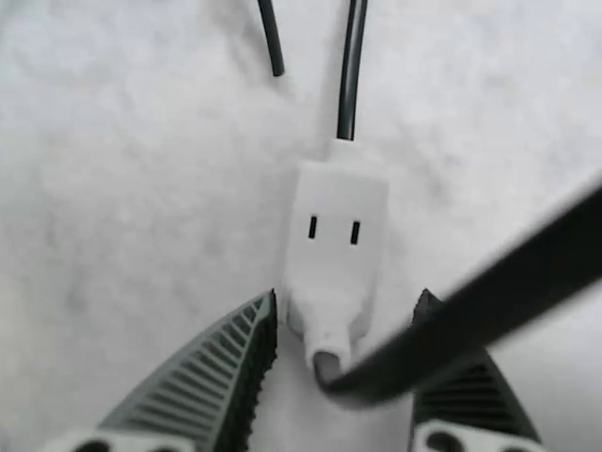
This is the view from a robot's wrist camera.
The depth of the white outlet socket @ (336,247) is 11.2 cm.
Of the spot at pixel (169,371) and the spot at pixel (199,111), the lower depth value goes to the spot at pixel (169,371).
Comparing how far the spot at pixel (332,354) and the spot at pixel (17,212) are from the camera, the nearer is the spot at pixel (332,354).
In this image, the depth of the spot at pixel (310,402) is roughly 13.6 cm.
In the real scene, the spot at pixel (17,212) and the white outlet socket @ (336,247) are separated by 9.7 cm, point to point.
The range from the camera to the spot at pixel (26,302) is 13.6 cm.
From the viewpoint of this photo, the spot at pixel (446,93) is 11.7 cm away.
